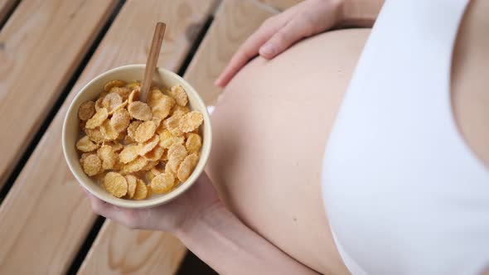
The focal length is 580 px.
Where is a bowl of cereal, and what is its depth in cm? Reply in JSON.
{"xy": [137, 137], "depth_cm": 53.9}
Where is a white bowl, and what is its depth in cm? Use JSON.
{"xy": [94, 93], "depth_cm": 55.5}
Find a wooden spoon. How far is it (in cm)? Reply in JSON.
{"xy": [152, 60], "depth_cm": 53.7}
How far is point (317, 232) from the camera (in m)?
0.529
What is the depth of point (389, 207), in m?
0.440
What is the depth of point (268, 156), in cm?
55.8
